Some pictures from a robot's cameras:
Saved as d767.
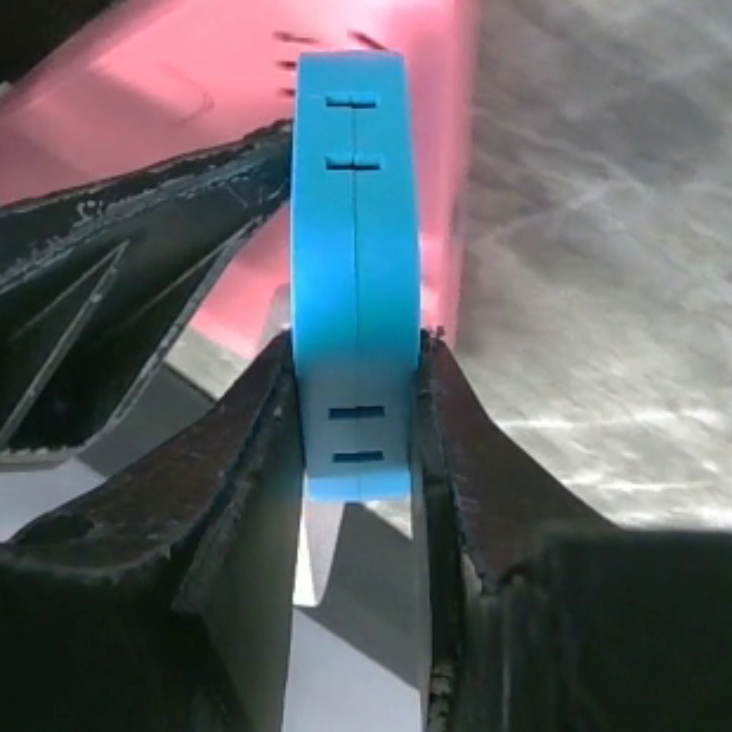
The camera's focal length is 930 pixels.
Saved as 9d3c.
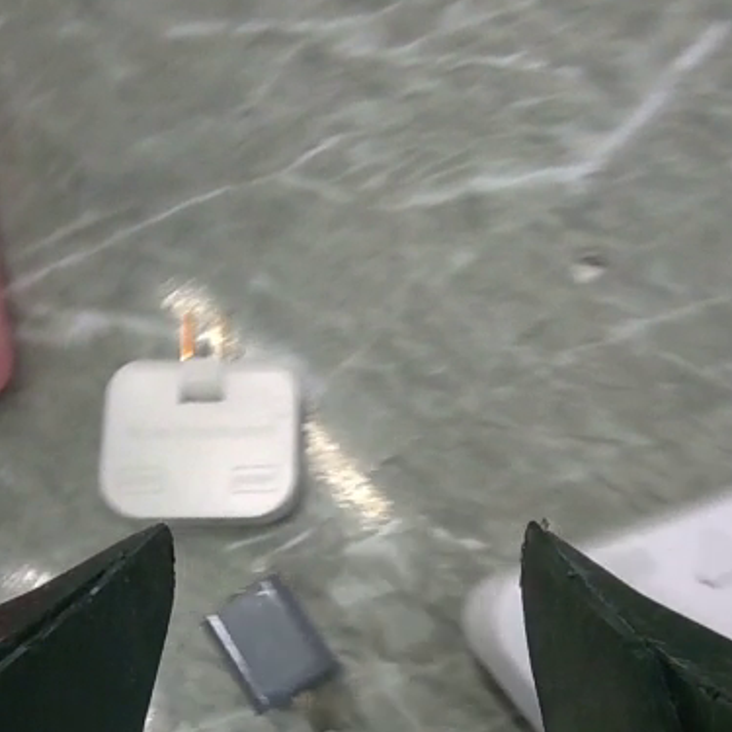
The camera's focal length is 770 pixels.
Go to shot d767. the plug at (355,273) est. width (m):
0.016
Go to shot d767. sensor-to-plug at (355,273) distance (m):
0.117
